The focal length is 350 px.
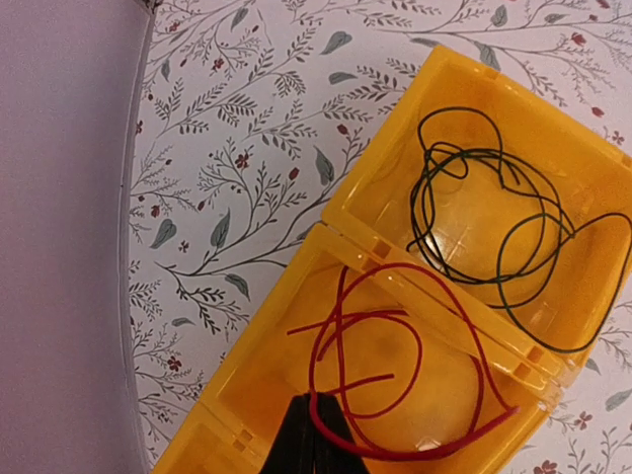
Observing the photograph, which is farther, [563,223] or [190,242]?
[190,242]

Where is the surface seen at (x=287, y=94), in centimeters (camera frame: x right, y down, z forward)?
(-2.4, -11.9, 27.1)

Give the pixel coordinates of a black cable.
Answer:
[468,152]

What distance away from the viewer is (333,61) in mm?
264

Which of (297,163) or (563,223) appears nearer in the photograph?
(563,223)

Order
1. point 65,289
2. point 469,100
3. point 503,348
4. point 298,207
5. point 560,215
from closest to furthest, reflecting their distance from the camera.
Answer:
point 503,348 < point 469,100 < point 560,215 < point 298,207 < point 65,289

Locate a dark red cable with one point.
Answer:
[431,456]

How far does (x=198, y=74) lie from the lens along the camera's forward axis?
30.3 centimetres

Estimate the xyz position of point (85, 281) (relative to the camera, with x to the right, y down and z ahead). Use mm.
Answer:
(-240, 47, 304)

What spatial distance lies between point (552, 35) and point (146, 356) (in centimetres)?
46.0

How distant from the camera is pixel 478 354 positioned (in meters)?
0.139

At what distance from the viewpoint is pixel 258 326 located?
0.553 feet

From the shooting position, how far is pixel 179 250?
0.279 metres

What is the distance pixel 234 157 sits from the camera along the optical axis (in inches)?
10.87

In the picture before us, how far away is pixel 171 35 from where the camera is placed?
326 millimetres

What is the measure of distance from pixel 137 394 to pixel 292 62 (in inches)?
13.28

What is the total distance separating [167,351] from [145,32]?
441mm

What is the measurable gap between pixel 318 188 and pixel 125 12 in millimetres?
402

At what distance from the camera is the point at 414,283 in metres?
0.151
